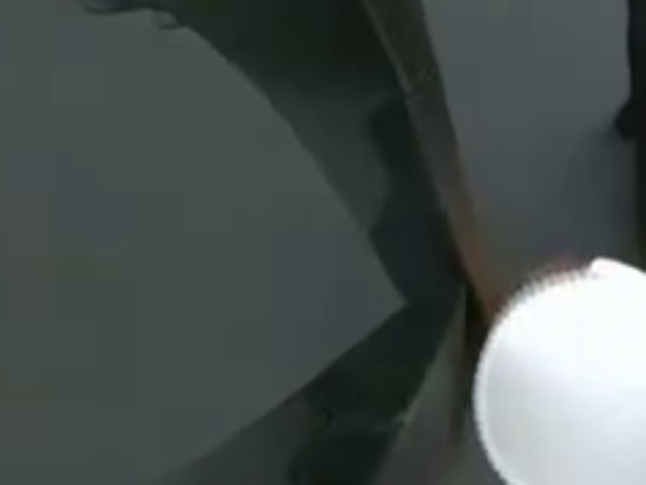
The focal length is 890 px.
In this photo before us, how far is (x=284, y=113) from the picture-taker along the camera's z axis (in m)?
0.105

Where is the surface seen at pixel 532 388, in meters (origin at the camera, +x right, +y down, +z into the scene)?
(0.023, 0.016, 0.094)

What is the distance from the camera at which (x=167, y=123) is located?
0.360 m

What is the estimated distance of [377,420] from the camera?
7.0cm

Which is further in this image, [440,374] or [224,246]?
[224,246]

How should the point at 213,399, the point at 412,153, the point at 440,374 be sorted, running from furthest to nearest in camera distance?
the point at 213,399
the point at 412,153
the point at 440,374

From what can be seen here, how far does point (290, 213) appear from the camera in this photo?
35.0 centimetres

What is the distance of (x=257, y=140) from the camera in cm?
35.6

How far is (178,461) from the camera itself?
340mm

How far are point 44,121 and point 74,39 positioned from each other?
0.035 meters

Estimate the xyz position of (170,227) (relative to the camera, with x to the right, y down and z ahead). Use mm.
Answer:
(-56, -6, 354)

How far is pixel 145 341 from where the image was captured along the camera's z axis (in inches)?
13.69

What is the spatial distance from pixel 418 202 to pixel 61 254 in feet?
0.888

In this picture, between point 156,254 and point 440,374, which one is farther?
point 156,254

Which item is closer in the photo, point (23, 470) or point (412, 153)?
point (412, 153)

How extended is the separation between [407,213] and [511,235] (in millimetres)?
238

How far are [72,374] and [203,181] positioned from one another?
0.084 metres

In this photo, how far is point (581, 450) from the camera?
93mm

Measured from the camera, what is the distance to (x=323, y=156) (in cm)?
10.7

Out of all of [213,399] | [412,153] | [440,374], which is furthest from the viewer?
[213,399]

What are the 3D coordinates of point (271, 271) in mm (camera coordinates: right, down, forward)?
(-18, 10, 347)

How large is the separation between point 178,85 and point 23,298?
0.320ft
